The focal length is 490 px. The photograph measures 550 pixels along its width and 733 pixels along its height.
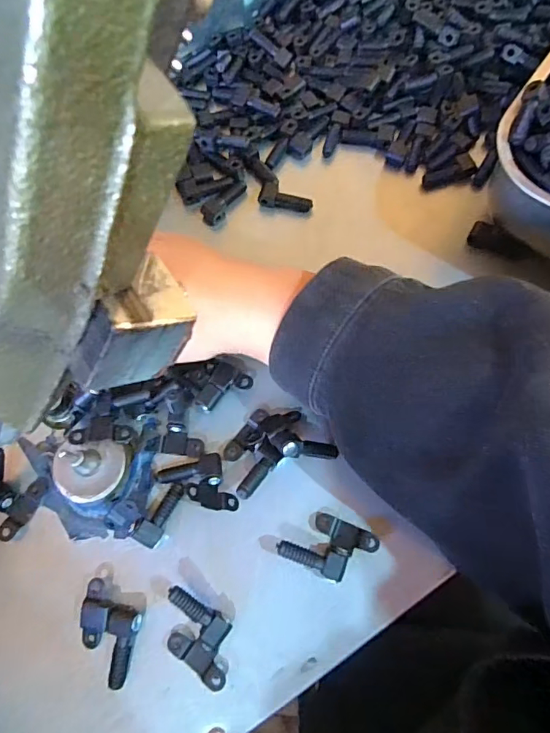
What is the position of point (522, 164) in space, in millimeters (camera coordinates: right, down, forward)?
(129, -105, 255)

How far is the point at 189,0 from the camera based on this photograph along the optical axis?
3.15 inches

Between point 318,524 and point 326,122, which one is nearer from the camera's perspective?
point 318,524

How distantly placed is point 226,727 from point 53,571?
120mm

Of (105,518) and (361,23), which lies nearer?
(105,518)

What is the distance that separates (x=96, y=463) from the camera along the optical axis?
0.263 m

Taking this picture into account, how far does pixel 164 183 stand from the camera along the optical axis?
0.256 feet

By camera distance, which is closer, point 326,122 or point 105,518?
point 105,518

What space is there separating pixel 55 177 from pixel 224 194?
279 mm

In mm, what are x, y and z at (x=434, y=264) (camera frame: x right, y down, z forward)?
(101, -64, 307)

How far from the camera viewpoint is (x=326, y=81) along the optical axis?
35.0 cm

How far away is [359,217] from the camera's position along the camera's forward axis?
0.321 m

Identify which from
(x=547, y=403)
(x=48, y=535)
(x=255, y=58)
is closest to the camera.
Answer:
(x=547, y=403)

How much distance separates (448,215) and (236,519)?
0.235 m

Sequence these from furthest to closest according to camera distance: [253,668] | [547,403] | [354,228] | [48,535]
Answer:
[354,228], [48,535], [253,668], [547,403]

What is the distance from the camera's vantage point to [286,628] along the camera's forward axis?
25.0 cm

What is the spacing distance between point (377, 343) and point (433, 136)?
0.193m

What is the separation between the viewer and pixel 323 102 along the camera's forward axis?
0.346 metres

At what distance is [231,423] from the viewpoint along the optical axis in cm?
28.5

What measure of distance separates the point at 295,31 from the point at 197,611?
1.298 feet

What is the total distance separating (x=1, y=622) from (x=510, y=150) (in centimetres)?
36.8

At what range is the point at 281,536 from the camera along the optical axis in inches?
10.35

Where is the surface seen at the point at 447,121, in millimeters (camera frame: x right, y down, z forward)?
(117, -166, 330)
